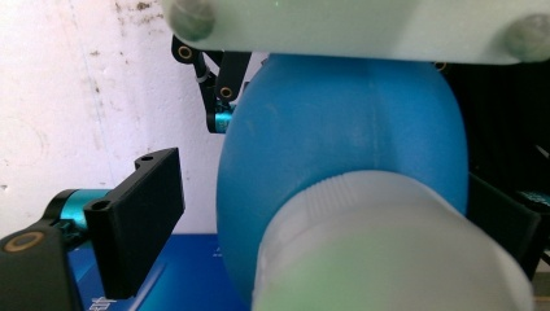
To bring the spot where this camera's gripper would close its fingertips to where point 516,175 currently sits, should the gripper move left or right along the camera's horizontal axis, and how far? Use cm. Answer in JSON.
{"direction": "right", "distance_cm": 29.0}

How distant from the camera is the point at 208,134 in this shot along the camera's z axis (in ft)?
0.885

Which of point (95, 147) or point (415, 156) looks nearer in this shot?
point (415, 156)

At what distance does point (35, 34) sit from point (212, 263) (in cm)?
25.3

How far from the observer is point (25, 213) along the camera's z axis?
0.294 m

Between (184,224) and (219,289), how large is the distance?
0.096 meters

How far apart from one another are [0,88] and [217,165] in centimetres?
20.7

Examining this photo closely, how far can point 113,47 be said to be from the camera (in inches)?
9.66

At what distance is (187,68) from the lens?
25.1 cm

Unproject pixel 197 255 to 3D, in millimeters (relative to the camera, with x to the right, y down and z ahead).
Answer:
(-73, 95, 264)

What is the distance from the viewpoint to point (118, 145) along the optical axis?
27.3 centimetres

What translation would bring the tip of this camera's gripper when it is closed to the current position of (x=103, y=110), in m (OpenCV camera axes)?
(-0.171, -0.049, 0.149)

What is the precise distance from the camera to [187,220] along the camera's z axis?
297 mm

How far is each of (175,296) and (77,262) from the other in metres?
0.111

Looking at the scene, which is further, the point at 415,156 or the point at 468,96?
the point at 468,96

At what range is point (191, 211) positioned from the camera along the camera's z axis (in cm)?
29.4

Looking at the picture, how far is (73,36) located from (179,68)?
94 mm

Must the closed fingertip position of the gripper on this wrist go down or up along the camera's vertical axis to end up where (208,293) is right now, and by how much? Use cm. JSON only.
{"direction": "down", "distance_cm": 10.1}

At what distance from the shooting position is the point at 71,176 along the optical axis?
28.2 cm

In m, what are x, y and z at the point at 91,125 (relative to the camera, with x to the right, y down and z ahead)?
(-0.175, -0.029, 0.266)

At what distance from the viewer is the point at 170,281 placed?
233 millimetres

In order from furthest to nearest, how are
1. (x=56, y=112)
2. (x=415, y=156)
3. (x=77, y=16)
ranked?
(x=56, y=112) > (x=77, y=16) > (x=415, y=156)

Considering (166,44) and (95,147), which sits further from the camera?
(95,147)

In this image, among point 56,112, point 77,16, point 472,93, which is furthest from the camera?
point 472,93

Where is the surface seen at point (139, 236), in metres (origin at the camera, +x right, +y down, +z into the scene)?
(-0.035, 0.021, 0.073)

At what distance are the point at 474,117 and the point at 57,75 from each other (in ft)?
1.453

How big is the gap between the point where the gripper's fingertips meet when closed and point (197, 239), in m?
0.215
